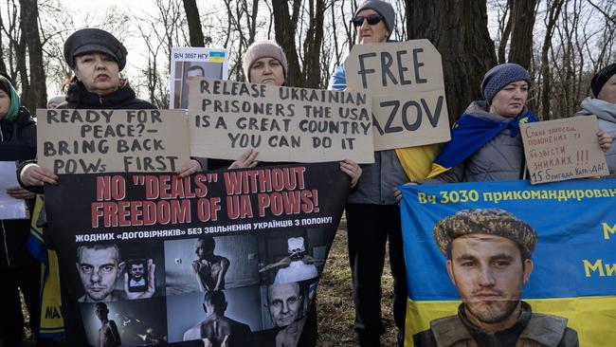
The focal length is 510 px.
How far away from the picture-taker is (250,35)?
72.4 ft

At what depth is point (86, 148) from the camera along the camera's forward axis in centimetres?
276

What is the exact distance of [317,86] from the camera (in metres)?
16.7

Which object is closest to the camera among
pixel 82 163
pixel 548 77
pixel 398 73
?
pixel 82 163

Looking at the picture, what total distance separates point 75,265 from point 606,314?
9.98 ft

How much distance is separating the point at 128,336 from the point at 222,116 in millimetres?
1318

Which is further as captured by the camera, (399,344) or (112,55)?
(399,344)

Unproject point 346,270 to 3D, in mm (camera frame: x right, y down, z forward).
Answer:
(457, 1156, 6051)

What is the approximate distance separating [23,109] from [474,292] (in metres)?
3.24

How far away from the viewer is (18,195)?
10.9 ft

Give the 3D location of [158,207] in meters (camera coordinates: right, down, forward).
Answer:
(-0.83, 0.19, 2.82)

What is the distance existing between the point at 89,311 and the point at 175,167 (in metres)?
0.90

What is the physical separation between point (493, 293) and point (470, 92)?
202 centimetres

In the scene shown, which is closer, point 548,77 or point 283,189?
point 283,189

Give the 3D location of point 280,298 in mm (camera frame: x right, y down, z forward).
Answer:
(-161, 716, 2922)

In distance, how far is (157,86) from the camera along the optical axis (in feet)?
125

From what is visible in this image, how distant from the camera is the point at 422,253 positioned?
3.10 m

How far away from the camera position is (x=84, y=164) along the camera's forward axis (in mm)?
2748

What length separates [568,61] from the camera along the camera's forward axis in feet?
86.5

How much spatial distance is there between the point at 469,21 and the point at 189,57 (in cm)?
246

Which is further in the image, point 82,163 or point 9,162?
point 9,162

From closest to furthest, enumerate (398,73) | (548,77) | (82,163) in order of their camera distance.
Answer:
1. (82,163)
2. (398,73)
3. (548,77)

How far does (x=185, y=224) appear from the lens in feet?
9.29
